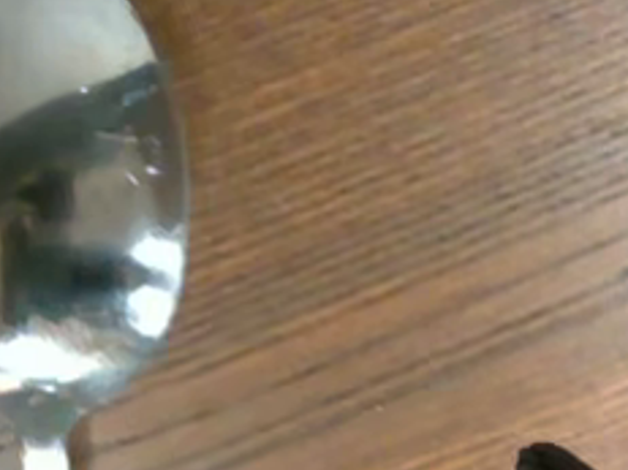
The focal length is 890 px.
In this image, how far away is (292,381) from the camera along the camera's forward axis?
0.498 ft

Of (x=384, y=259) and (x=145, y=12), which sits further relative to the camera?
(x=384, y=259)

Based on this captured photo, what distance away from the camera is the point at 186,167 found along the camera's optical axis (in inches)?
5.10

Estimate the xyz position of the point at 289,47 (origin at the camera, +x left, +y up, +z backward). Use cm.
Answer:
(0.4, 2.8, -13.1)

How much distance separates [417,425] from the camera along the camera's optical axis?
15.9 centimetres

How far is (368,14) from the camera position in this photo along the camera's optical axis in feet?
0.430

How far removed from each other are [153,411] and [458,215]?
0.060 metres

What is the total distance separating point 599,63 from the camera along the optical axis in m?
0.141

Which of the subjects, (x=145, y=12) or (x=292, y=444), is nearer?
(x=145, y=12)

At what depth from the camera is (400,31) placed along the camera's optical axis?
0.436 feet

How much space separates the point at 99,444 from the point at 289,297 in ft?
0.135

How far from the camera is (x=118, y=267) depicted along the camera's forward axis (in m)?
0.122

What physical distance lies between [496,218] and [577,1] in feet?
0.120

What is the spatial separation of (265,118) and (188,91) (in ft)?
0.040

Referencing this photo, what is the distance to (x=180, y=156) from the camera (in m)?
0.127

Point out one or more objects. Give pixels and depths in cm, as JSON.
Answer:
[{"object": "spoon", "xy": [33, 207], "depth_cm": 11.8}]

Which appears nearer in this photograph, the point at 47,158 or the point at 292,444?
the point at 47,158

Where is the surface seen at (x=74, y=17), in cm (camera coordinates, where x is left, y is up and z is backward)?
(3.3, 3.0, -11.7)
